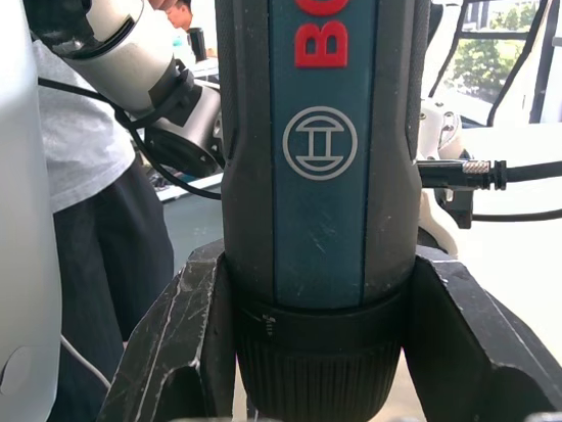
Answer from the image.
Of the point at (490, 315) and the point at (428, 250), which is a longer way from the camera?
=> the point at (428, 250)
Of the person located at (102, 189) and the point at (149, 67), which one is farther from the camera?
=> the person located at (102, 189)
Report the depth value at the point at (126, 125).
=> approx. 300 mm
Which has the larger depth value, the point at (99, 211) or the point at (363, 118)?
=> the point at (99, 211)
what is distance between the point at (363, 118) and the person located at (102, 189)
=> approx. 588 mm
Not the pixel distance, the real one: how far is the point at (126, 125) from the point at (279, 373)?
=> approx. 268 mm
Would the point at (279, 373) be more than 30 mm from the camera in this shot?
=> yes
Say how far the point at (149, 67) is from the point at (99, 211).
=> approx. 409 mm
